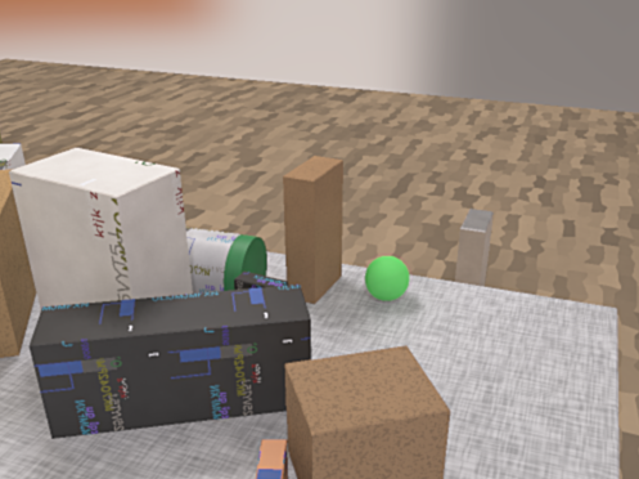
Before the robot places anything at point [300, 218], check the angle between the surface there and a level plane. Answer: About 90°
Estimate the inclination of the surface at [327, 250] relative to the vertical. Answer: About 0°
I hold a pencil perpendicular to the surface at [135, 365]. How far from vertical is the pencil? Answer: About 90°
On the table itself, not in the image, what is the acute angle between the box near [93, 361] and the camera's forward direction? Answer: About 80°
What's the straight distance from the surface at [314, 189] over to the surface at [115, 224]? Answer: About 168 millimeters
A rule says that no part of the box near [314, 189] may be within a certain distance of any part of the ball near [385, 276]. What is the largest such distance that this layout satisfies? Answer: About 33 millimeters
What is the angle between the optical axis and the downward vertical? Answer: About 65°
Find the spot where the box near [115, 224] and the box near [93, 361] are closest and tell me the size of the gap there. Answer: About 15 millimeters
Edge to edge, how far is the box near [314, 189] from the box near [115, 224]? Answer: About 94 millimeters
